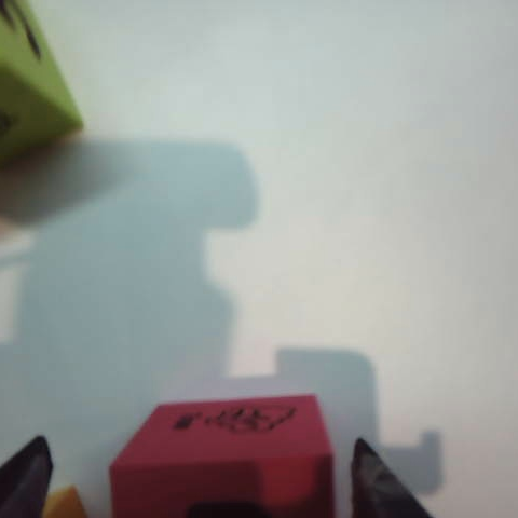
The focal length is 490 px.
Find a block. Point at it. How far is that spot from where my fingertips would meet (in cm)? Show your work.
Where the fingertips would meet: at (198, 456), depth ≈ 9.5 cm
Block: at (225, 457), depth ≈ 11.0 cm
Ahead = object depth - fingertip depth = 11.0 - 9.5 = 1.5 cm
Right of the fingertips ≈ 0.4 cm
Down from the fingertips ≈ 0.6 cm
Distance = √(ahead² + right² + down²) = √(1.5² + 0.4² + 0.6²) = 1.7 cm
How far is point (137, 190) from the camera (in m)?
0.16
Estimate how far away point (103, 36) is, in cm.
15.9
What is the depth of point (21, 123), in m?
0.14
